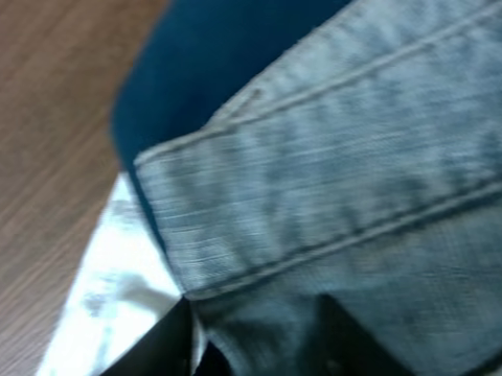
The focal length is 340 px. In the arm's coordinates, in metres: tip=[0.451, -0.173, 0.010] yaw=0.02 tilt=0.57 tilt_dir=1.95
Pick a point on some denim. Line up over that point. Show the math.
Denim: pixel (365, 189)
Spot straight below the gripper: (270, 302)
Gap right in the image ~ 0.030 m
Gap up in the image ~ 0.034 m
Image right, in the arm's axes = (cos(yaw), sin(yaw)) = (cos(0.02), sin(0.02)) = (1.000, 0.020)
Image up, in the arm's axes = (-sin(yaw), cos(yaw)) = (-0.020, 1.000)
Move = gap right * image right + gap up * image up = 0.030 * (1.000, 0.020) + 0.034 * (-0.020, 1.000) = (0.029, 0.035) m
Goal = tip + move = (0.451, -0.173) + (0.029, 0.035) = (0.480, -0.138) m
Distance to move = sqrt(0.029**2 + 0.035**2) = 0.045 m
Already lined up (within 0.02 m)? 0.045 >= 0.02, so no
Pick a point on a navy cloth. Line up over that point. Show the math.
Navy cloth: pixel (219, 38)
Spot straight below the gripper: (270, 302)
Gap right in the image ~ -0.020 m
Gap up in the image ~ 0.091 m
Image right, in the arm's axes = (cos(yaw), sin(yaw)) = (cos(0.02), sin(0.02)) = (1.000, 0.020)
Image up, in the arm's axes = (-sin(yaw), cos(yaw)) = (-0.020, 1.000)
Move = gap right * image right + gap up * image up = -0.020 * (1.000, 0.020) + 0.091 * (-0.020, 1.000) = (-0.022, 0.091) m
Goal = tip + move = (0.451, -0.173) + (-0.022, 0.091) = (0.429, -0.082) m
Distance to move = sqrt((-0.022)**2 + 0.091**2) = 0.094 m
Already lined up (within 0.02 m)? 0.094 >= 0.02, so no
